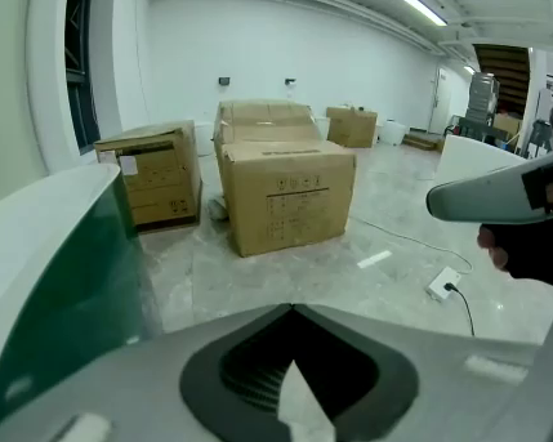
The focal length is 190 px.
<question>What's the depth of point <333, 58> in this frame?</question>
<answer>2.73 m</answer>
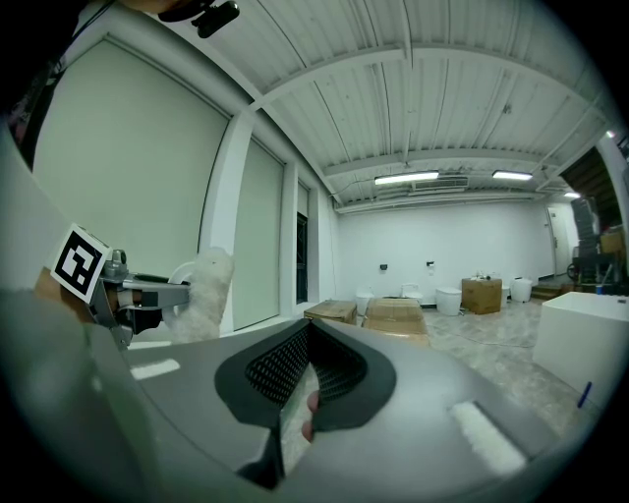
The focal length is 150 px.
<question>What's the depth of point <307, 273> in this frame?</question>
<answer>2.54 m</answer>
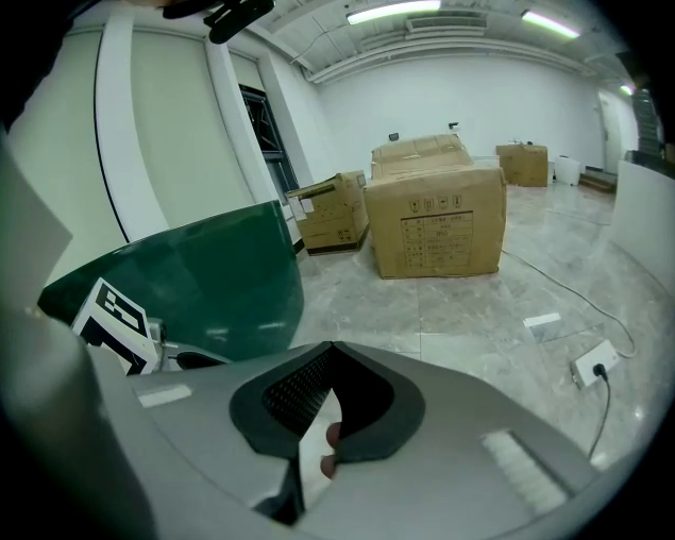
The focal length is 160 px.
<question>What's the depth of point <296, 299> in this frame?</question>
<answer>0.67 m</answer>
